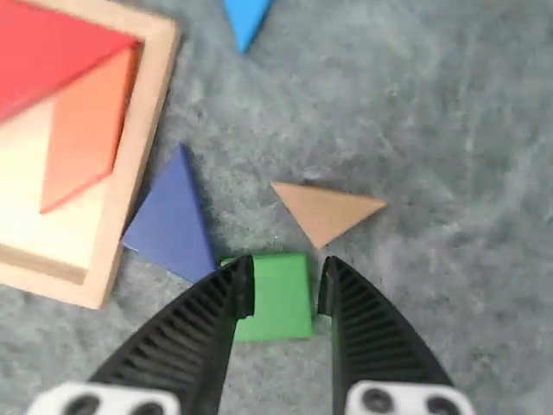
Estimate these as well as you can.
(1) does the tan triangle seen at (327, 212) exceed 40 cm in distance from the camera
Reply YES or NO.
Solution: NO
